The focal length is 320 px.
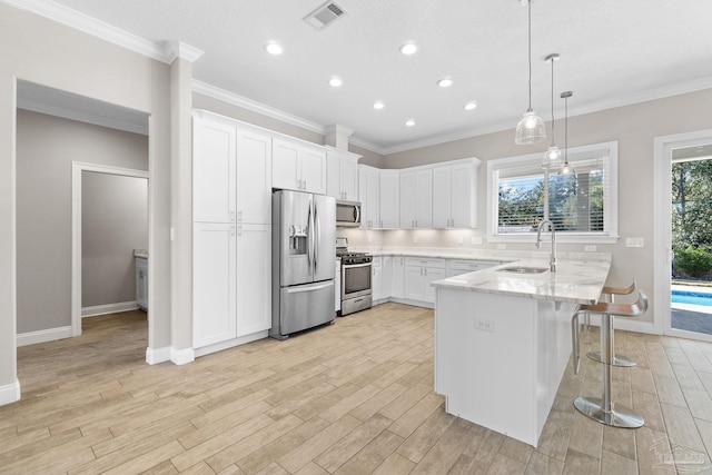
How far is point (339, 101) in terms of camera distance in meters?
4.34

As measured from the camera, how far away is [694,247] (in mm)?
3805

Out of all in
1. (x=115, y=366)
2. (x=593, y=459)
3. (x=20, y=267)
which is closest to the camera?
(x=593, y=459)

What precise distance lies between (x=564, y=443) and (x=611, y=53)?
3481mm

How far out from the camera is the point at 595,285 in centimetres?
210

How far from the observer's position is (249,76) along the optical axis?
3609 mm

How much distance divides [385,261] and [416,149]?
230 centimetres

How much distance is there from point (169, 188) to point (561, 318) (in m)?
3.68

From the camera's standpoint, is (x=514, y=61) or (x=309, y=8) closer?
(x=309, y=8)

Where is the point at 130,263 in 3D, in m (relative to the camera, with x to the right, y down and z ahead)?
(-3.82, 0.43, 5.41)

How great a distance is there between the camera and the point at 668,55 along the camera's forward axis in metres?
3.15

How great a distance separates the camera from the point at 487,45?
2990 mm

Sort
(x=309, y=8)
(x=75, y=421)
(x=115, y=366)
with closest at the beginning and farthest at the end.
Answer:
1. (x=75, y=421)
2. (x=309, y=8)
3. (x=115, y=366)

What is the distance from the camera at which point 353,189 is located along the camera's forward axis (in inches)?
211

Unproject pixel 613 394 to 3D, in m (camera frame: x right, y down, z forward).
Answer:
(2.00, 1.22, 2.48)

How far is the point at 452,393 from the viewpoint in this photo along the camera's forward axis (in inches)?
86.6

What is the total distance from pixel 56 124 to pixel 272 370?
404 cm

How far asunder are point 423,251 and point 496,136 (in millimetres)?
2306

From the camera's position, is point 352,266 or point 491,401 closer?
point 491,401

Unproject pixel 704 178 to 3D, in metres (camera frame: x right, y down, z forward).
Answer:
(4.12, -0.70, 3.77)

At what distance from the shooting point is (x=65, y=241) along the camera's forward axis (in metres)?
3.95

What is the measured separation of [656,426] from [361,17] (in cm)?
360

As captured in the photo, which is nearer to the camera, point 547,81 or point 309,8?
point 309,8
